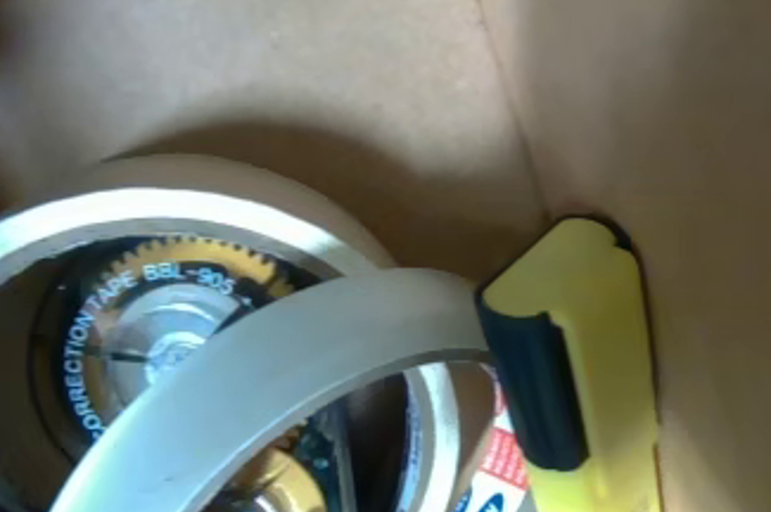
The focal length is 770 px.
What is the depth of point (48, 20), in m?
0.115
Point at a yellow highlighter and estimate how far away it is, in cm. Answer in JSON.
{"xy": [561, 304], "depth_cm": 10.4}
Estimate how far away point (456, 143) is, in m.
0.137
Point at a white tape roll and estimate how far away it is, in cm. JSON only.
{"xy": [392, 316], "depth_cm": 10.2}
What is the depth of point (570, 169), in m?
0.123
